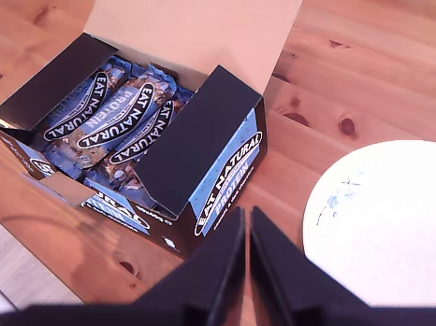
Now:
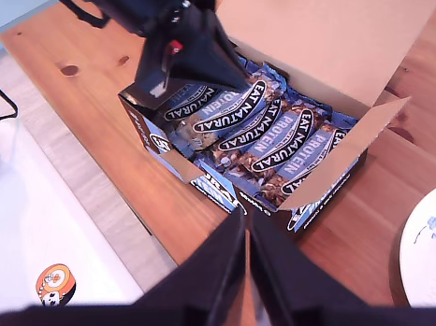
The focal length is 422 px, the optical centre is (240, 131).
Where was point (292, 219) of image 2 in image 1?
[198, 224]
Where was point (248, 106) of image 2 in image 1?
[137, 112]
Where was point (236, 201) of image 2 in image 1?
[135, 216]
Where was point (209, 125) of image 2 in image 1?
[95, 139]
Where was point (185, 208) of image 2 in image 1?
[83, 232]
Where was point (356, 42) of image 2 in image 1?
[236, 32]
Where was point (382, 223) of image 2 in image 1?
[286, 210]
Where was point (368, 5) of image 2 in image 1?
out of view
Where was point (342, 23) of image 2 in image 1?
[221, 15]
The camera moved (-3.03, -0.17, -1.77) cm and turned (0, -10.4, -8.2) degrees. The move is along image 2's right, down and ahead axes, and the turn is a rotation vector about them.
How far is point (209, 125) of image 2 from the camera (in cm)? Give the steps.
Match in image 1: (95, 139)
Lens distortion: small
Without the rotation = (95, 139) rotated by (0, 10.4, 8.2) degrees = (177, 124)
Disparity in x = 177 - 209 = -32 px
Pixels from centre = 177 - 240 = -63 px
Depth = (focal length * move right - pixels from centre * move ahead) / disparity = (422 * (-3.03) - (-63) * (-1.77)) / (-32) = (-1278.66 - 111.51) / (-32) = -1390.17 / (-32) = 43.4 cm
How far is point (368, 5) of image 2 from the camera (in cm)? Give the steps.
Match in image 1: out of view, so can't triangulate
Depth ≈ 42.3 cm
